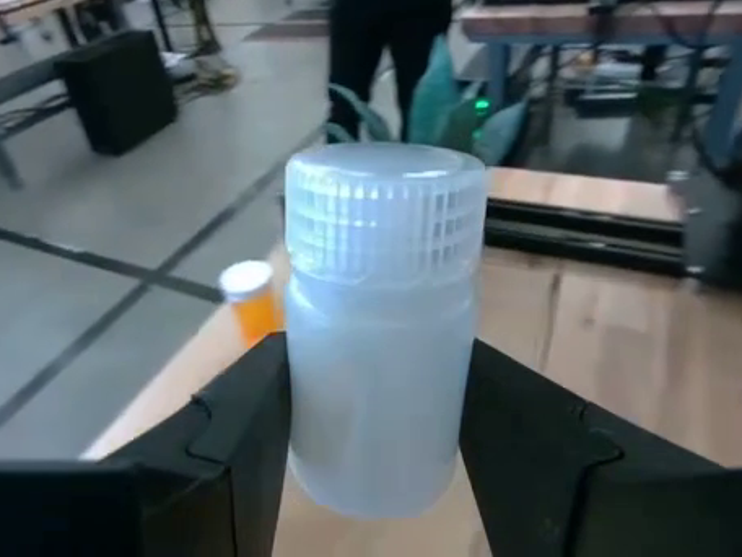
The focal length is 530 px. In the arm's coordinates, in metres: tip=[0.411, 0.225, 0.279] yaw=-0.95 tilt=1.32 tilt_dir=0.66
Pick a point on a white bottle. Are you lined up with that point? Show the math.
White bottle: at (381, 321)
Spot straight below the gripper: (380, 360)
Gap right in the image ≈ 0.002 m
Gap up in the image ≈ -0.016 m, ignoring height (the point only appears above the landing spot because of the viewpoint)
Image right, in the arm's axes = (cos(yaw), sin(yaw)) = (cos(-0.95), sin(-0.95)) = (0.582, -0.813)
Image up, in the arm's axes = (-sin(yaw), cos(yaw)) = (0.813, 0.582)
Move = gap right × image right + gap up × image up = 0.002 × (0.582, -0.813) + (-0.016) × (0.813, 0.582) = (-0.012, -0.011) m
Goal = tip + move = (0.411, 0.225) + (-0.012, -0.011) = (0.399, 0.214) m
Length of the move = √((-0.012)² + (-0.011)²) = 0.016 m
Lined up (within 0.02 m)? 0.016 < 0.02, so yes
